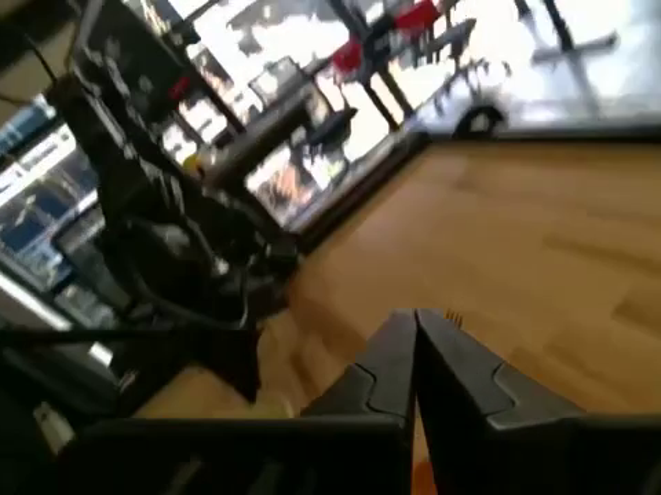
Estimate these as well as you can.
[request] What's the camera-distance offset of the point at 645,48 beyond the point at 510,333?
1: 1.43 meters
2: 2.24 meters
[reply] 2
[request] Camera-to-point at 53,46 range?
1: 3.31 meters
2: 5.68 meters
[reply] 1
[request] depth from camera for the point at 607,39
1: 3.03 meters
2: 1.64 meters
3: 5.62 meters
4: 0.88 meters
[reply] 1
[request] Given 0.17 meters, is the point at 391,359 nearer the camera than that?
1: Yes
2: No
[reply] 1
